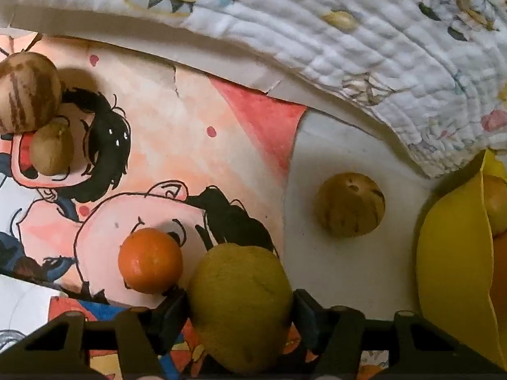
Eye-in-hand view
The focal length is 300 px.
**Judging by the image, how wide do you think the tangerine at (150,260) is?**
Around 0.034 m, I'd say.

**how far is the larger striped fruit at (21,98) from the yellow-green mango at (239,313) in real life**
I get 0.152 m.

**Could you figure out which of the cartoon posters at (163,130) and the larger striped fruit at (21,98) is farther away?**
The cartoon posters.

